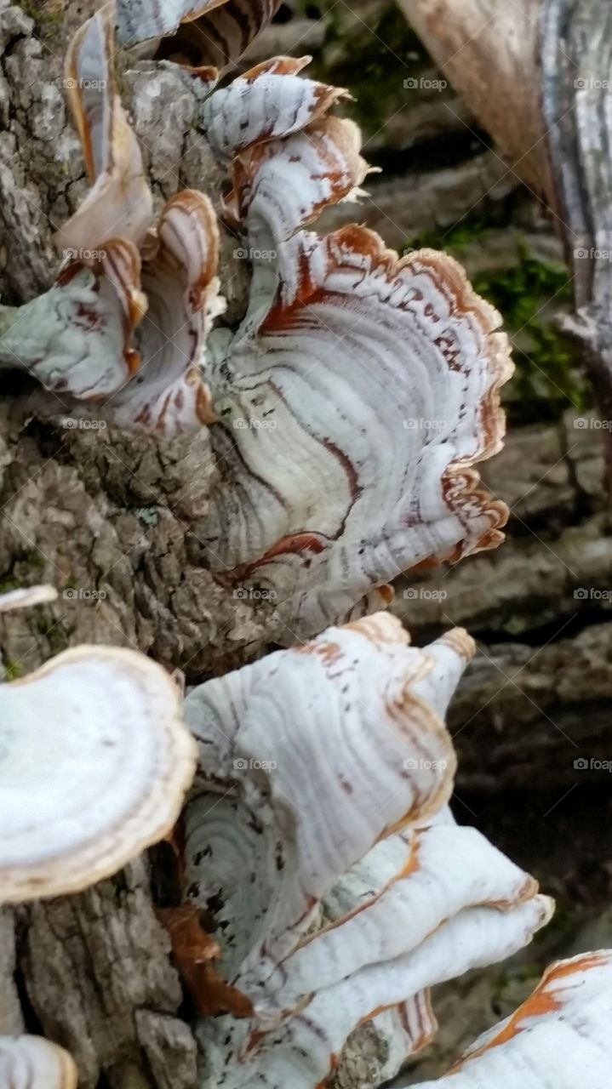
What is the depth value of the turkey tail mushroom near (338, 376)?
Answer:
roughly 7.0 inches
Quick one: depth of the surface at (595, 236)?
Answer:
roughly 9.9 inches
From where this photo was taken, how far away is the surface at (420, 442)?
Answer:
roughly 6.9 inches
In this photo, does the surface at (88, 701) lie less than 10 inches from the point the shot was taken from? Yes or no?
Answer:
yes
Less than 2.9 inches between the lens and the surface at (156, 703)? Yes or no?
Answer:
no
